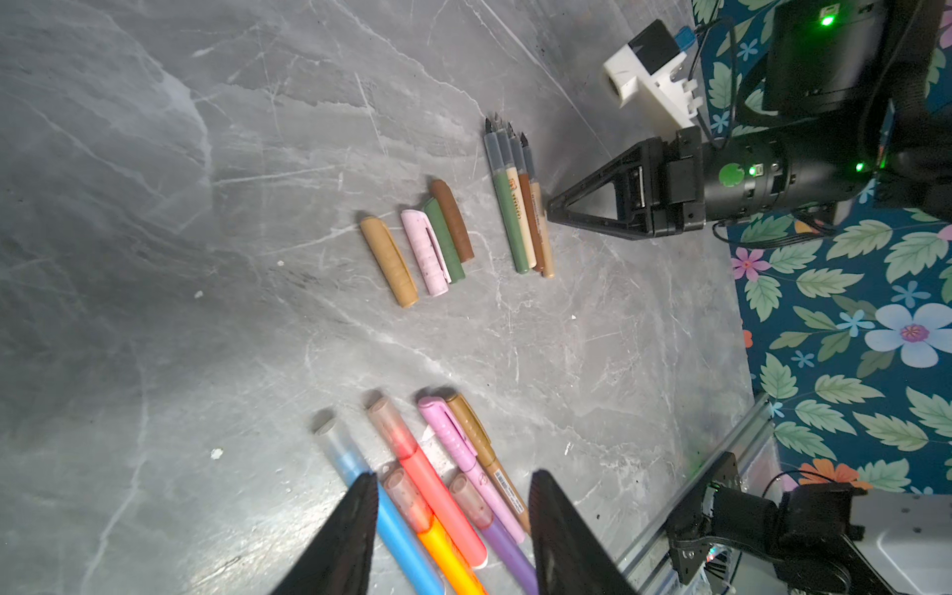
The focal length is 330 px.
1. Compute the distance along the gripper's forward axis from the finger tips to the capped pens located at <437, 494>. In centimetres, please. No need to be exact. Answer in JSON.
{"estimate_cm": 8}
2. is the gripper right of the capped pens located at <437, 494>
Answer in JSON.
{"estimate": true}
